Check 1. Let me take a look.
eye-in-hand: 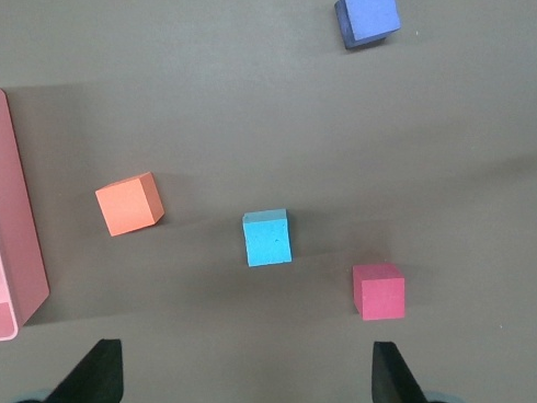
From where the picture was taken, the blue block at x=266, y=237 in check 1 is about 21.8 inches away.
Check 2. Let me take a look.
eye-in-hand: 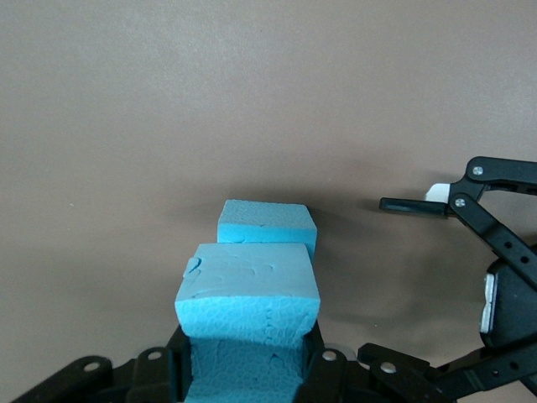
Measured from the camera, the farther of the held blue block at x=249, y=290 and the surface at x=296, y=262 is the surface at x=296, y=262.
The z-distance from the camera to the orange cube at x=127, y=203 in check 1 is 21.3 inches.
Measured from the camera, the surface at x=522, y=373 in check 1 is 26.6 inches away.
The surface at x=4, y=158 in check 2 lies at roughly 9.0 inches from the camera.
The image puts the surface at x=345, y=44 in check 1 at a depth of 22.0 inches.
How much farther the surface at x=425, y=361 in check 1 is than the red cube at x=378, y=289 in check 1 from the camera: 3.6 inches.
